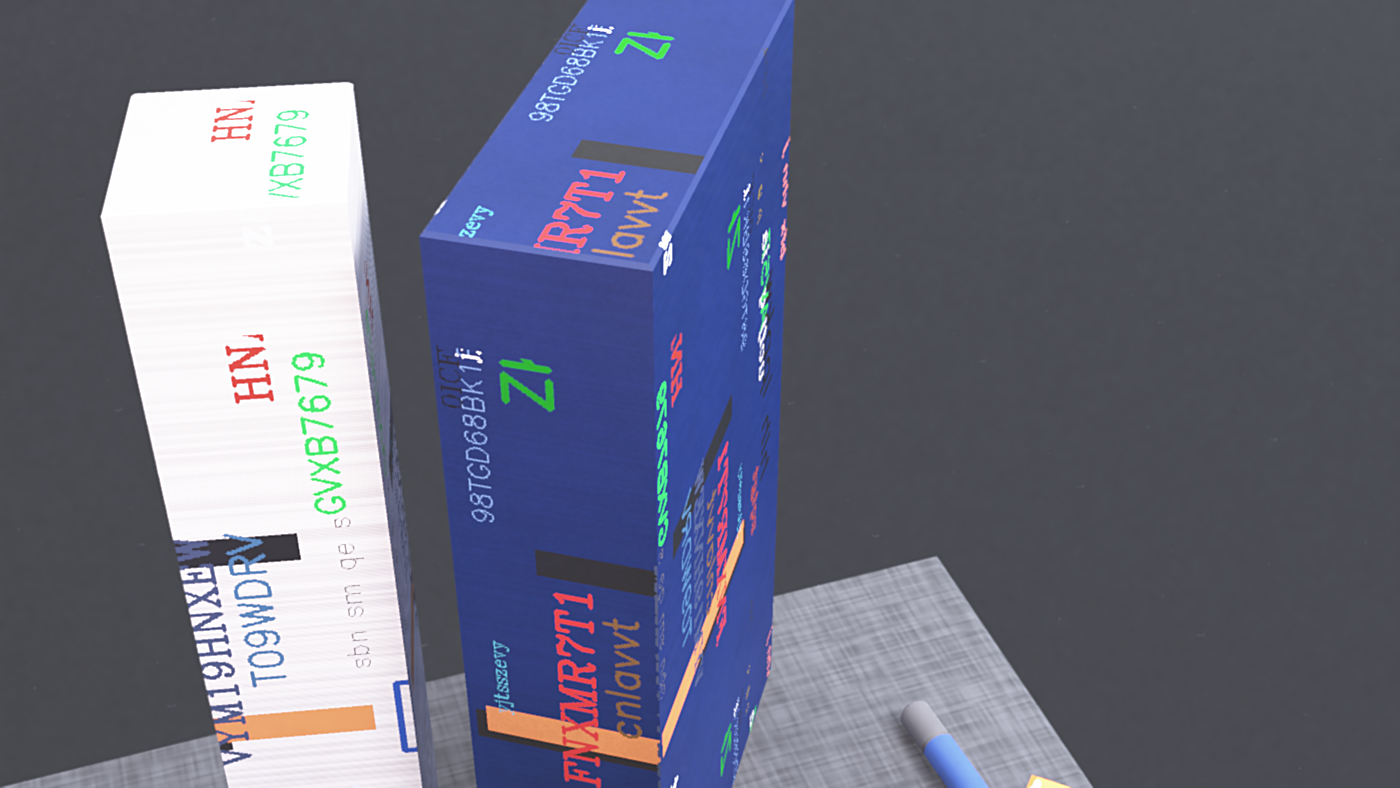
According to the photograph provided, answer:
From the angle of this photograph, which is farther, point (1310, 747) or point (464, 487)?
point (1310, 747)

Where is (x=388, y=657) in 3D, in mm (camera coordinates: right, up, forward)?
(-61, -52, 371)

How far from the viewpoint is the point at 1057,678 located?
174.6 cm

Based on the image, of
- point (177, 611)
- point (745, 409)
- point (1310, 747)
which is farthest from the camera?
point (177, 611)

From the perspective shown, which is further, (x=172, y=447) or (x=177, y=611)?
(x=177, y=611)

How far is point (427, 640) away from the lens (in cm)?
178.4

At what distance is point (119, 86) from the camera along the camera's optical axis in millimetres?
2658

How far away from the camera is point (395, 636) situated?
367 millimetres

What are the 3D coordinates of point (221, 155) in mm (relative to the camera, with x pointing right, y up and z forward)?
(-81, 40, 318)

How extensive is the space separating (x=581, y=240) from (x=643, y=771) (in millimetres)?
118

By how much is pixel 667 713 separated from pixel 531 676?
27 mm

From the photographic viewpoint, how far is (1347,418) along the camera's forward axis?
2.059 metres

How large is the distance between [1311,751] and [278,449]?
1.507 m

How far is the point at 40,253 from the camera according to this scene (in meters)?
2.315

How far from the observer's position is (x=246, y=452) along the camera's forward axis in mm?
336

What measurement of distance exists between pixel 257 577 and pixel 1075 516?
5.395 ft

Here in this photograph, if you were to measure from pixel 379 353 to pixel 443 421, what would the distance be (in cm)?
4.1

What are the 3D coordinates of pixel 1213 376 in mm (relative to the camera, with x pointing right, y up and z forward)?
(577, 20, 2119)

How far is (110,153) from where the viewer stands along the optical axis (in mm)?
2509

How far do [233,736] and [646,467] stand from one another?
11.8 cm

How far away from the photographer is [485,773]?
37.9cm

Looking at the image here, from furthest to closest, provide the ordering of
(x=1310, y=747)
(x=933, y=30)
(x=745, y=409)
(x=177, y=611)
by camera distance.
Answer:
(x=933, y=30) → (x=177, y=611) → (x=1310, y=747) → (x=745, y=409)

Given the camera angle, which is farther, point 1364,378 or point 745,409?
point 1364,378
